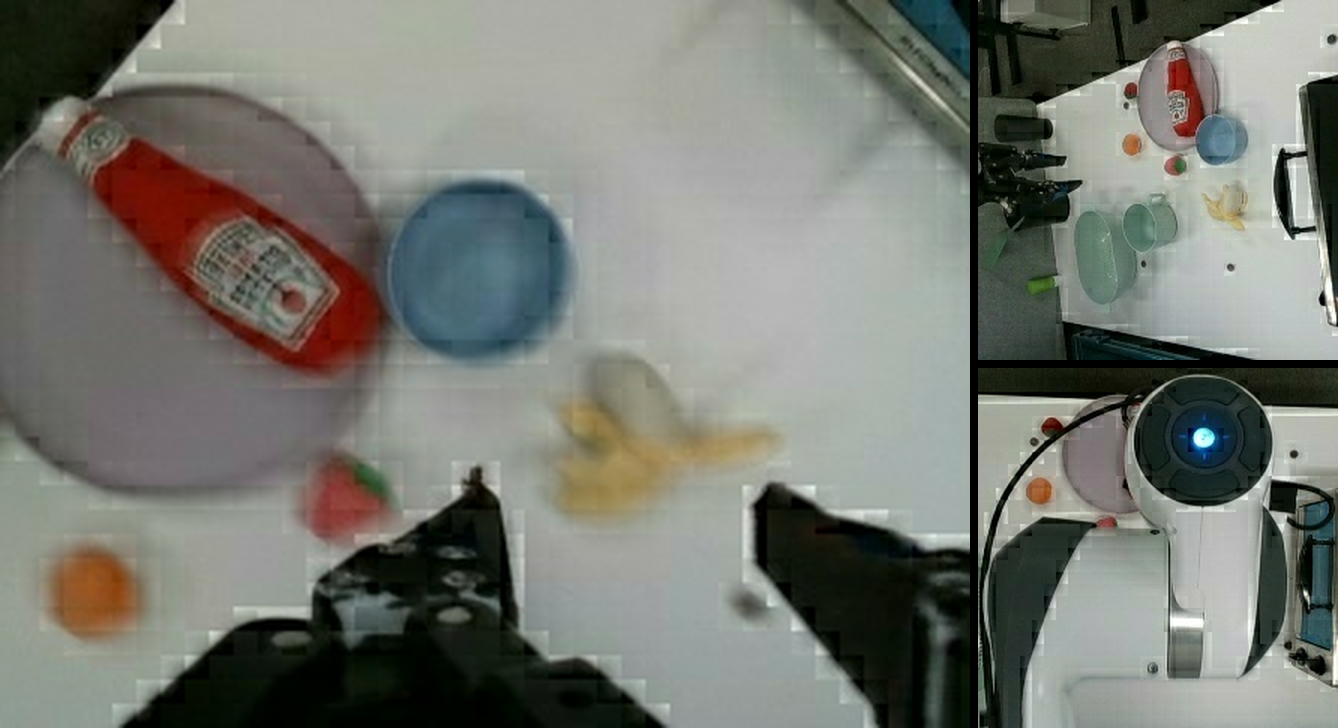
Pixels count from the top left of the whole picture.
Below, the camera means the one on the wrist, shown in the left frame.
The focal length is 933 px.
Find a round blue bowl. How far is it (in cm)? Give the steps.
Position in the image: (477, 267)
Edge pixels: (386, 267), (567, 267)
Span in the image = 567 - 386 = 181 px
Actual span ~ 10.7 cm
Depth = focal length * actual span / span in the image = 933 * 10.7 / 181 = 55.2 cm
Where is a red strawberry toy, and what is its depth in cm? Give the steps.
Position in the image: (346, 498)
Edge pixels: (315, 532), (376, 471)
Span in the image = sqrt((376 - 315)**2 + (532 - 471)**2) = 86 px
Actual span ~ 5.1 cm
Depth = focal length * actual span / span in the image = 933 * 5.1 / 86 = 55.3 cm
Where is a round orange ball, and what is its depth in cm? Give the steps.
Position in the image: (92, 589)
Edge pixels: (94, 547), (94, 639)
Span in the image = 639 - 547 = 92 px
Actual span ~ 5.2 cm
Depth = focal length * actual span / span in the image = 933 * 5.2 / 92 = 52.7 cm
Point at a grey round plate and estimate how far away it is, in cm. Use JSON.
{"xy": [82, 396], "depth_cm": 56.8}
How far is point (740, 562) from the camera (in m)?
0.570
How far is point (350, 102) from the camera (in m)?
0.571
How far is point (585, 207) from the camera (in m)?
0.573
